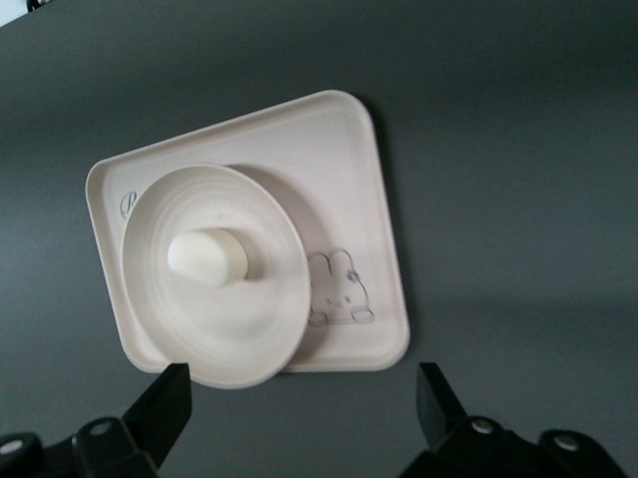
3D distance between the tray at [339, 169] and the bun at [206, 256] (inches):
5.0
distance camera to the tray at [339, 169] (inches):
11.9
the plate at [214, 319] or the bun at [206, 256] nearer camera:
bun
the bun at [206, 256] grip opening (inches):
2.6
